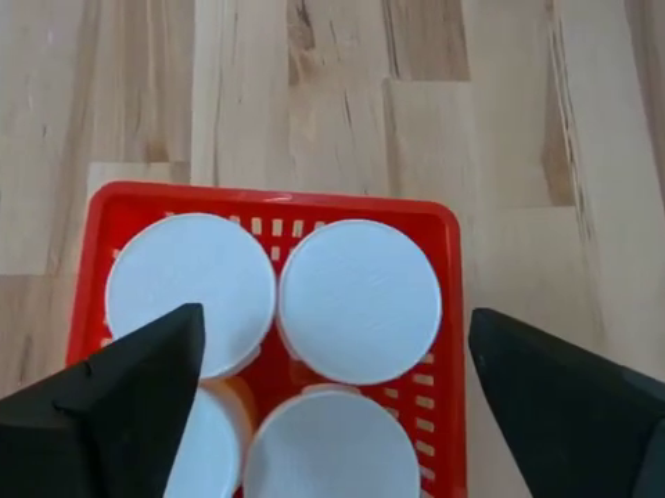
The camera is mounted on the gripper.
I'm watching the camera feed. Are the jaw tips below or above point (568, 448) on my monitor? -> above
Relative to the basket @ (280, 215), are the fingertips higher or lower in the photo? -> lower
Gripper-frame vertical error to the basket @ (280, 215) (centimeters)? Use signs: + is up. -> 2.1
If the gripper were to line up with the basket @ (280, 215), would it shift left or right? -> left
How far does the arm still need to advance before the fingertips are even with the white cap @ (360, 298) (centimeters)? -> 0.6
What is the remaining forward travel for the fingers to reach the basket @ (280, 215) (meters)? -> 0.029
